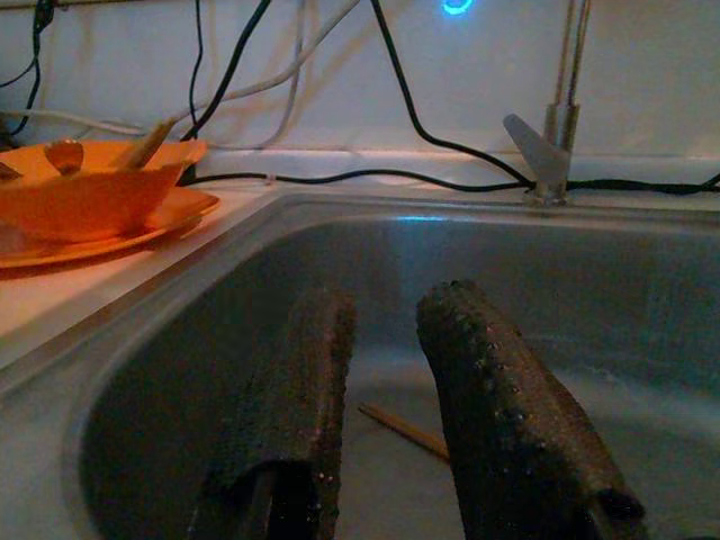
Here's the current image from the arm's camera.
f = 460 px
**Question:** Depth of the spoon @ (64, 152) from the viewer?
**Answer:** 16.3 in

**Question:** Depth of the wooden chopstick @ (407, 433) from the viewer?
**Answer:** 15.7 in

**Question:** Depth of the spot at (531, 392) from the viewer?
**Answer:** 2.5 in

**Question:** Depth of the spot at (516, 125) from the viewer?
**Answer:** 14.6 in

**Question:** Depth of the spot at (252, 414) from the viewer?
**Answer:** 2.5 in

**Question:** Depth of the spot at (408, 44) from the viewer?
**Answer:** 17.3 in

